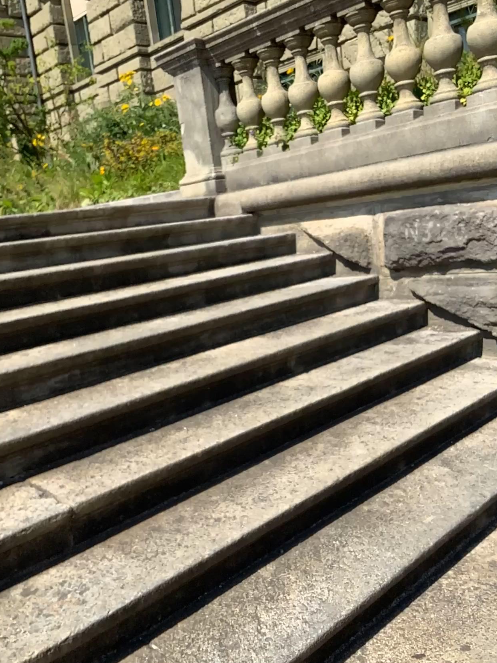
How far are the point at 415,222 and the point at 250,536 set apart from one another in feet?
6.87

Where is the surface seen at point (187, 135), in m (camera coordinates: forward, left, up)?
(4.95, 0.47, 1.51)

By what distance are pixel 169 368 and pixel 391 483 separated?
0.98 m

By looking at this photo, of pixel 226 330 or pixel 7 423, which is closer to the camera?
pixel 7 423

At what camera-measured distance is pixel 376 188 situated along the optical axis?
355 cm

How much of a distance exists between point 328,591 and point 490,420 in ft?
4.69

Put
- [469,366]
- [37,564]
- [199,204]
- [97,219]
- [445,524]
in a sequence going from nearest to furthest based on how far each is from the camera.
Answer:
[37,564] < [445,524] < [469,366] < [97,219] < [199,204]

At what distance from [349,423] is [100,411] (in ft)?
3.26

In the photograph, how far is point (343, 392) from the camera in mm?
2785

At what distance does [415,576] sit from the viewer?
6.52 ft

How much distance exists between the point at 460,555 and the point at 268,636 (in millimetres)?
808

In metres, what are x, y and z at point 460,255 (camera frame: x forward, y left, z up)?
(3.31, -1.09, 0.39)

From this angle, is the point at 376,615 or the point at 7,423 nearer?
the point at 376,615

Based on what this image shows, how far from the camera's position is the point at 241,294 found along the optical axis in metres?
3.47

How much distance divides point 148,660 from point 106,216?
2.83 m

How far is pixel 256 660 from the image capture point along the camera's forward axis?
1.52 m

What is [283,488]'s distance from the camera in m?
2.07

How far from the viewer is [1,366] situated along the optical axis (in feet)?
7.96

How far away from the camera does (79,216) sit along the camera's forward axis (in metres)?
3.84

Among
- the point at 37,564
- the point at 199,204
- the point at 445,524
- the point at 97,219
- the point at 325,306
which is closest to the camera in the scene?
the point at 37,564

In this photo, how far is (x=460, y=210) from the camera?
10.5ft

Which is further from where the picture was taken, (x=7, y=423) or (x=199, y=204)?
(x=199, y=204)

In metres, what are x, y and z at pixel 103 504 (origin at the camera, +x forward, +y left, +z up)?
(1.90, 0.43, -0.51)
